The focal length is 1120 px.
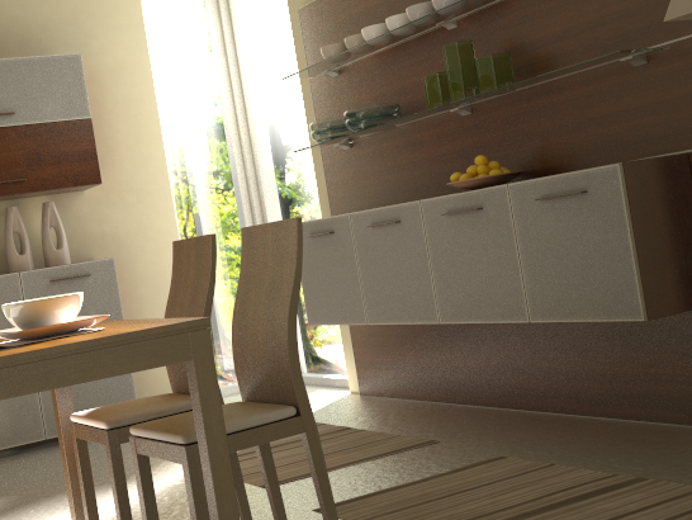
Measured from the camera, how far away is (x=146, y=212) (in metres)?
7.05

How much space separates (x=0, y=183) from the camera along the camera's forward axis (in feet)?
20.4

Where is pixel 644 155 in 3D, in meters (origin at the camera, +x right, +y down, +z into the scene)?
(1.14, -0.40, 4.44)

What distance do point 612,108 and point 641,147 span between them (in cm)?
21

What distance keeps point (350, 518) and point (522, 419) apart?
5.02 feet

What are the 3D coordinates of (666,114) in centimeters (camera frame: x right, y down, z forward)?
(119, -54, 432)

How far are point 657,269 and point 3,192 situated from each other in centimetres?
373

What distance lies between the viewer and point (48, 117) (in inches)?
252

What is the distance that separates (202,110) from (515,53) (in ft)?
9.77

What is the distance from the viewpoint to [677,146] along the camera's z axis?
14.1 feet

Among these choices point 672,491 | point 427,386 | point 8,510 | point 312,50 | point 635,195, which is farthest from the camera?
point 312,50

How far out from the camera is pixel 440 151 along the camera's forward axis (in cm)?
553

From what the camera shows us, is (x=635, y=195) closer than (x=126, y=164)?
Yes

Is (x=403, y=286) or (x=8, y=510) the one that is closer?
(x=8, y=510)

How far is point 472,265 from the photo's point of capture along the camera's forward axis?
489 centimetres

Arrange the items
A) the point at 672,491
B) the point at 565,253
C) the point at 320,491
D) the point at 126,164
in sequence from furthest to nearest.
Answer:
the point at 126,164
the point at 565,253
the point at 672,491
the point at 320,491

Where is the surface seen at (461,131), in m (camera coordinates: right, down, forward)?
(0.54, -0.61, 5.36)

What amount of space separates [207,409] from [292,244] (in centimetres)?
67

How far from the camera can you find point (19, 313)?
3034 mm

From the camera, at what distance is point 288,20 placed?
271 inches

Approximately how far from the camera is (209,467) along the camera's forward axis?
2.89m

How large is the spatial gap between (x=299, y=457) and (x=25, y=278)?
87.8 inches

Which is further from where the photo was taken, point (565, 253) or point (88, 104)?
point (88, 104)
